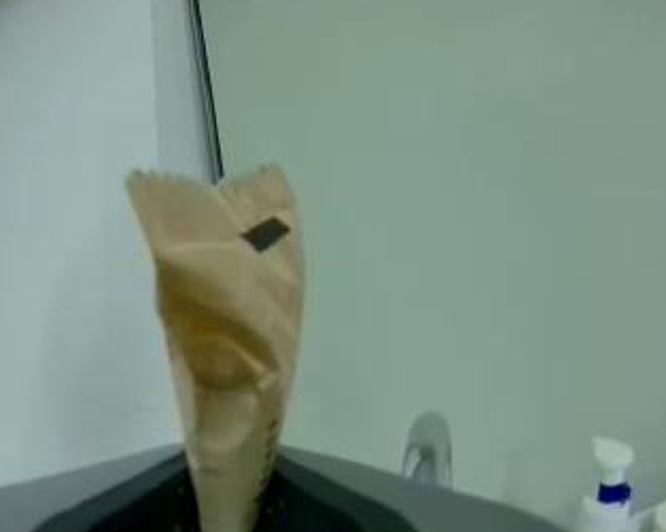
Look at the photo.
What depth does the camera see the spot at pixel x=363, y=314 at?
45.0 centimetres

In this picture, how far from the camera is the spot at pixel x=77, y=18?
45.1 centimetres

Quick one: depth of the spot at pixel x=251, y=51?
54.3 centimetres

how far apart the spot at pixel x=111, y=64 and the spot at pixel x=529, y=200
68.4 centimetres

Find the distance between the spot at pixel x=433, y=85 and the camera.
48.6 centimetres

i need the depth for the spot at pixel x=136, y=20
41.8 centimetres

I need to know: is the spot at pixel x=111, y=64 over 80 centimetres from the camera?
no

